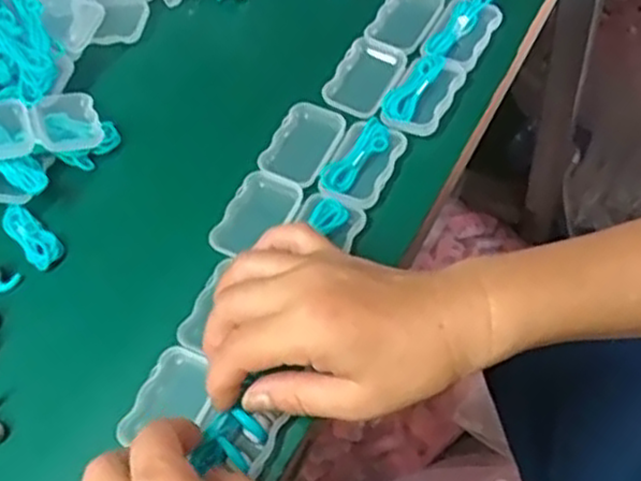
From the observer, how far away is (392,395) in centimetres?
32.9

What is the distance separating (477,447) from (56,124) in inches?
28.66

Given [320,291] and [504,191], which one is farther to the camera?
[504,191]

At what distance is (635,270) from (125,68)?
0.364 metres

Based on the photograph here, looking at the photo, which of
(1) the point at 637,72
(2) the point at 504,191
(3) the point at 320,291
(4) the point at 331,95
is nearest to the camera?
(3) the point at 320,291

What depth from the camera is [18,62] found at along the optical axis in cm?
48.2

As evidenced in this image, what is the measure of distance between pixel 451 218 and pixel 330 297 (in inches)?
33.64

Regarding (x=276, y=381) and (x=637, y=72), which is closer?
(x=276, y=381)

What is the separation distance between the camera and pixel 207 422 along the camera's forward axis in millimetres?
367

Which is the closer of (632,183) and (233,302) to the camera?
(233,302)

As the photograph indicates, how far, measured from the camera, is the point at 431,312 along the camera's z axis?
327 millimetres

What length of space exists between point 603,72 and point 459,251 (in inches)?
12.94

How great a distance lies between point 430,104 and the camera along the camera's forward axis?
1.509 feet

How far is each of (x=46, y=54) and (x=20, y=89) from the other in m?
0.028

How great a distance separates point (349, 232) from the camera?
0.422m

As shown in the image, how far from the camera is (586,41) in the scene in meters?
0.850

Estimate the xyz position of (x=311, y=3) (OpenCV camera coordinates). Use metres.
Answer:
(-0.006, -0.174, 0.559)

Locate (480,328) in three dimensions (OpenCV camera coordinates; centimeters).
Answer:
(6.9, 3.8, 32.8)

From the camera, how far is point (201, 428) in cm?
36.2

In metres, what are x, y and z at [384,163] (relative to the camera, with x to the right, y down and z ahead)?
(0.038, -0.045, 0.442)

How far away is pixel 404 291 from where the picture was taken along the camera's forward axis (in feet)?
1.106

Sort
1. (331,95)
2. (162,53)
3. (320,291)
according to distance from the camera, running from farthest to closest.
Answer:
(162,53), (331,95), (320,291)
